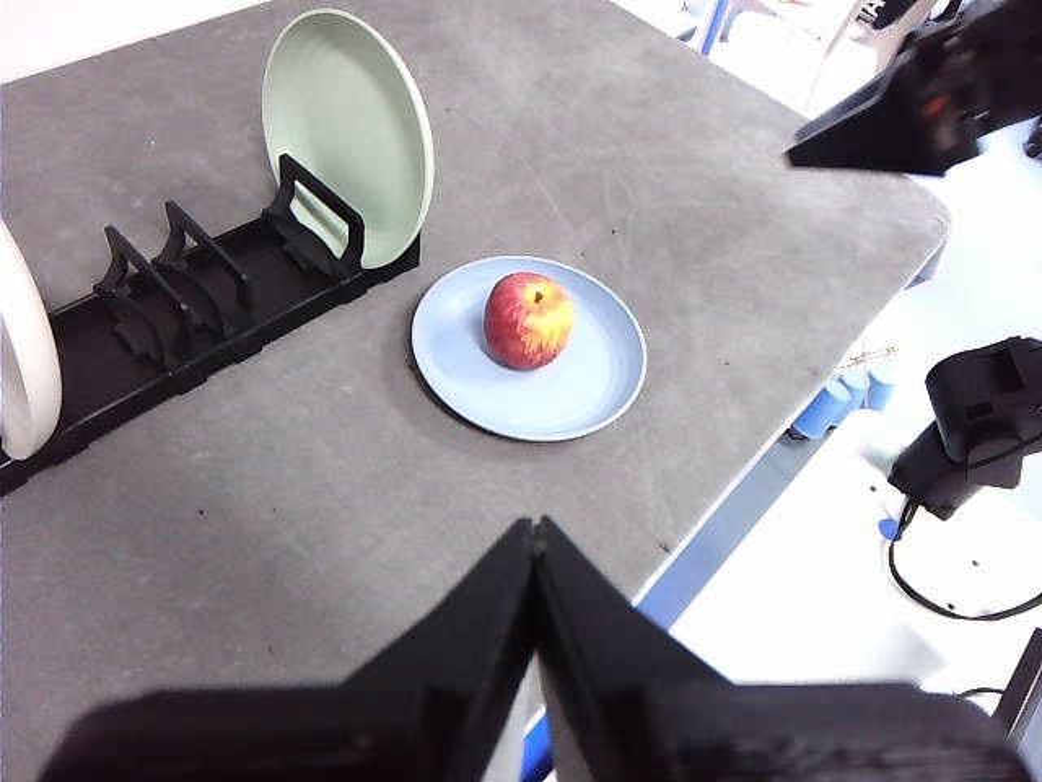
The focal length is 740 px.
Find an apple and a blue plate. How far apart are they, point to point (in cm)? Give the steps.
Apple: pixel (529, 313), depth ~ 58.3 cm
Blue plate: pixel (562, 399), depth ~ 60.4 cm
Gap across the image ~ 7.4 cm
Depth gap = 60.4 - 58.3 = 2.1 cm
Total distance = sqrt(gap across the image**2 + depth gap**2) = sqrt(7.4**2 + 2.1**2) = 7.7 cm
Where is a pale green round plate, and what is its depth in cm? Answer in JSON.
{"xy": [342, 106], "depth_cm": 60.9}
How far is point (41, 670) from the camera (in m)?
0.438
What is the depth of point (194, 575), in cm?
48.4
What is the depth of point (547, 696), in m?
0.109
